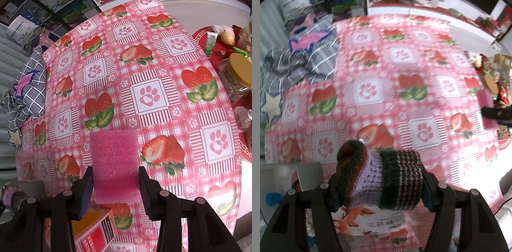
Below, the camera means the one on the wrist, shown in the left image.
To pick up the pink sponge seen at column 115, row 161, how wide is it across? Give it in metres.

0.043 m

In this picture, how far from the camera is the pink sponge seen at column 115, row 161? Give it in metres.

0.113 m

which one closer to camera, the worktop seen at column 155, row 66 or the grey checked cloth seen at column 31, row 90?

The worktop

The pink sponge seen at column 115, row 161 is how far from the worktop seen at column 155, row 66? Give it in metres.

0.231 m

